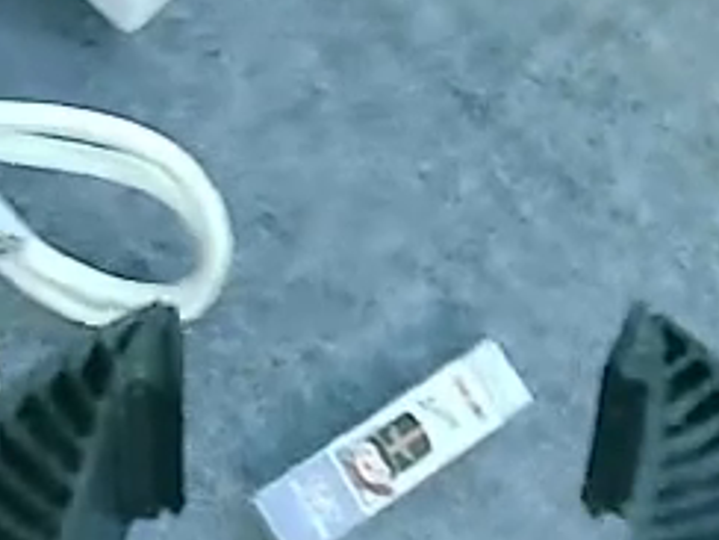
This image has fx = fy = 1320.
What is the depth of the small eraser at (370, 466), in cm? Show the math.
True size ≈ 5.8 cm
Edge pixels: (273, 532), (513, 372)
Size in the image = √((513 − 273)² + (532 − 372)²) = 288 px
Distance = focal length × true size / size in the image = 1320 × 5.8 / 288 = 26.6 cm
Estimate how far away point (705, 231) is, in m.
0.302
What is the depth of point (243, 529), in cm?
26.9
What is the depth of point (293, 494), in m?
0.258
